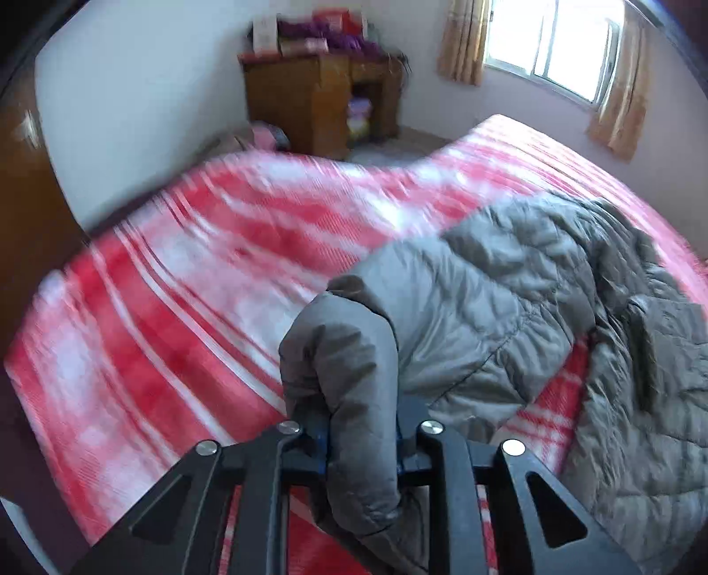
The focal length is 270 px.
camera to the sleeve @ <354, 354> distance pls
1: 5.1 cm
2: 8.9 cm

2

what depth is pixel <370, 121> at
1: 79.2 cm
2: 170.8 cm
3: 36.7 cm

2

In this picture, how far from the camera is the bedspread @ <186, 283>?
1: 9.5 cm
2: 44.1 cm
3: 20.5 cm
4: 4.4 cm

3

